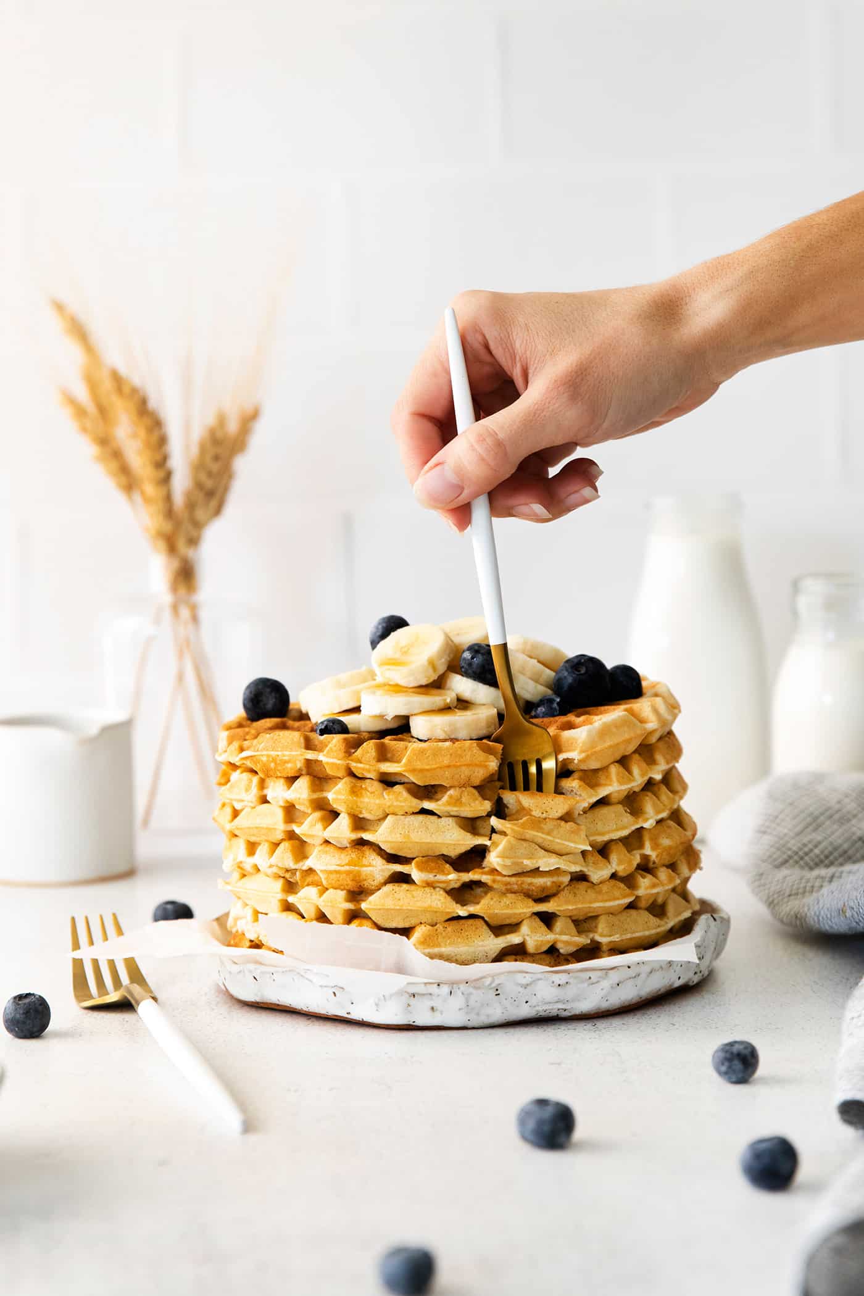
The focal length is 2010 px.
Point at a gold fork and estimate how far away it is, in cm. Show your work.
Location: (515, 726)
Opposite edges: (448, 306), (530, 788)
Apparent span = sqrt((530 - 448)^2 + (788 - 306)^2) = 489 px
Actual span ≈ 18.6 cm
Distance = focal length * actual span / apparent span = 2010 * 18.6 / 489 = 76.5 cm
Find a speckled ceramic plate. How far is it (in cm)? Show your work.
Location: (479, 994)
Opposite edges: (234, 998), (709, 971)
Apparent span = sqrt((709 - 234)^2 + (998 - 971)^2) = 476 px
Actual span ≈ 17.6 cm
Distance = focal length * actual span / apparent span = 2010 * 17.6 / 476 = 74.3 cm
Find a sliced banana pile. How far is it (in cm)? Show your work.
Location: (429, 682)
Opposite edges: (302, 705), (564, 658)
Apparent span = sqrt((564 - 302)^2 + (705 - 658)^2) = 266 px
Actual span ≈ 10.4 cm
Distance = focal length * actual span / apparent span = 2010 * 10.4 / 266 = 78.6 cm
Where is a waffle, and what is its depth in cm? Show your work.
Location: (463, 834)
Opposite edges: (218, 818), (692, 841)
Apparent span = sqrt((692 - 218)^2 + (841 - 818)^2) = 475 px
Actual span ≈ 17.9 cm
Distance = focal length * actual span / apparent span = 2010 * 17.9 / 475 = 75.7 cm
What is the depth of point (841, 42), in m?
1.262
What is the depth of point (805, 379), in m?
1.282
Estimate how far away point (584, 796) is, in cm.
75.2
